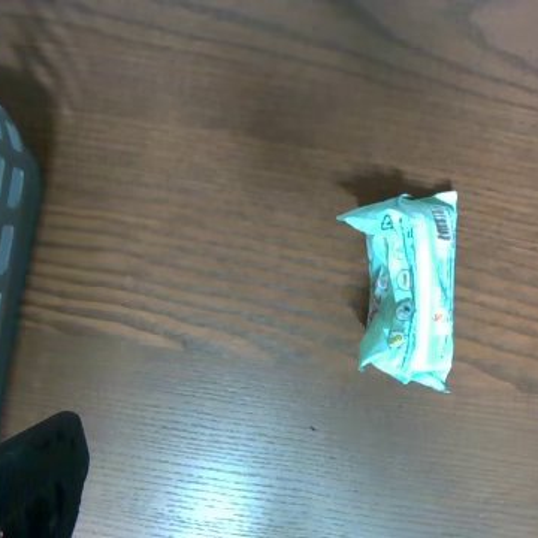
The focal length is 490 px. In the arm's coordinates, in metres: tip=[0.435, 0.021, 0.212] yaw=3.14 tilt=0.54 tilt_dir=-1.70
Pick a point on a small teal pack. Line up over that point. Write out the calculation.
Small teal pack: pixel (407, 224)
Spot straight below the gripper: (287, 349)
Error right in the image: about 0.067 m
Error up in the image: about 0.075 m
Image right, in the arm's axes = (cos(yaw), sin(yaw)) = (cos(3.14), sin(3.14)) = (-1.000, 0.002)
Image up, in the arm's axes = (-sin(yaw), cos(yaw)) = (-0.002, -1.000)
Move = error right * image right + error up * image up = 0.067 * (-1.000, 0.002) + 0.075 * (-0.002, -1.000) = (-0.067, -0.075) m
Goal = tip + move = (0.435, 0.021) + (-0.067, -0.075) = (0.368, -0.054) m
Length of the move = sqrt((-0.067)^2 + (-0.075)^2) = 0.101 m
Lined up before moving (within 0.02 m)? 0.101 >= 0.02, so no
